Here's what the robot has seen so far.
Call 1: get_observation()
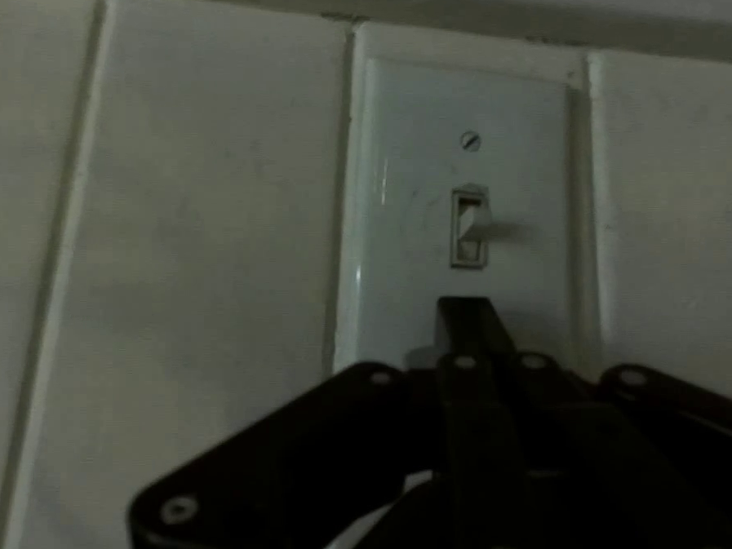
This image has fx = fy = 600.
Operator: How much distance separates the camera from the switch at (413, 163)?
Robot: 191 mm
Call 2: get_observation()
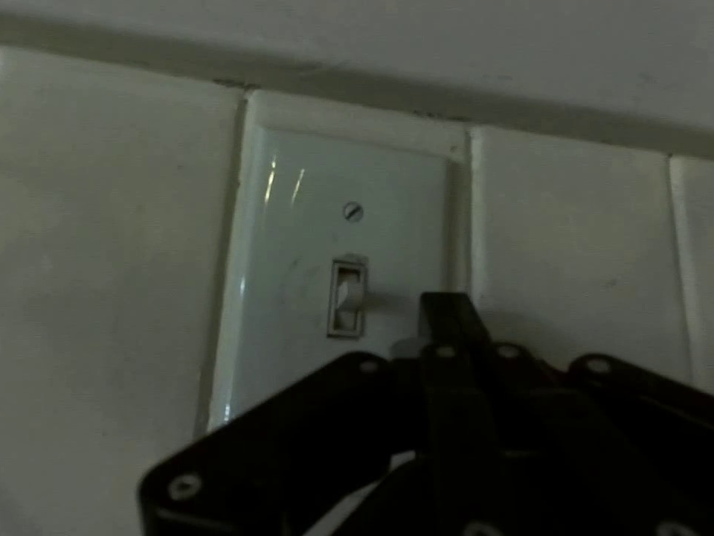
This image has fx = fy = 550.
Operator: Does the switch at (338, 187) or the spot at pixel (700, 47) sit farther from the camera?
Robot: the spot at pixel (700, 47)
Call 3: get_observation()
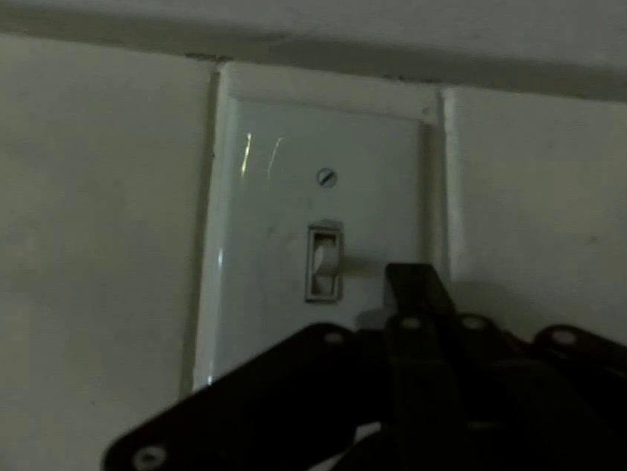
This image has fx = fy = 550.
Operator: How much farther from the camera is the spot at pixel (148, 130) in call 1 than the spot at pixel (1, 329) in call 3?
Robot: 24 mm
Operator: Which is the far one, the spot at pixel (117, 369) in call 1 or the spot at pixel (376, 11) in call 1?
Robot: the spot at pixel (376, 11) in call 1
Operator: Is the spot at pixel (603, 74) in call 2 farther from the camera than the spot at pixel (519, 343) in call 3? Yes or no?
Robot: yes
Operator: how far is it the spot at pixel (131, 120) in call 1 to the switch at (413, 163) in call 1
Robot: 89 mm
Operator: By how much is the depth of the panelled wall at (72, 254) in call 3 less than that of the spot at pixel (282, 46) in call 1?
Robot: 28 mm
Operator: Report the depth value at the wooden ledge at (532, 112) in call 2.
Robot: 201 mm
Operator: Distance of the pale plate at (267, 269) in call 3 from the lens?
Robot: 174 mm
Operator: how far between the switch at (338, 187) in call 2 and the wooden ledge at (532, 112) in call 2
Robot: 77 mm
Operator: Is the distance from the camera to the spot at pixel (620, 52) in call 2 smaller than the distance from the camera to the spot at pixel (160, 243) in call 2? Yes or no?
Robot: no
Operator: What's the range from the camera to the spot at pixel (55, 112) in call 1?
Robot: 182 mm
